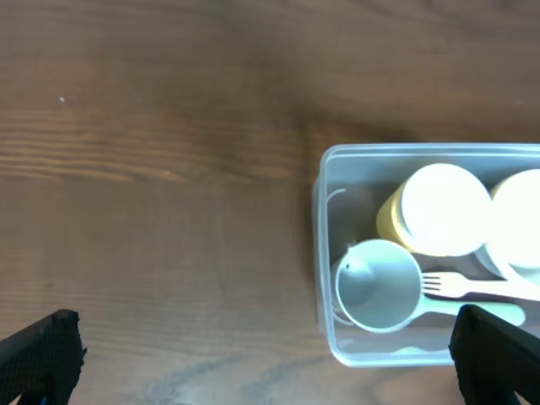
Measured at the fingertips, my distance to the white fork is 37.7 centimetres.
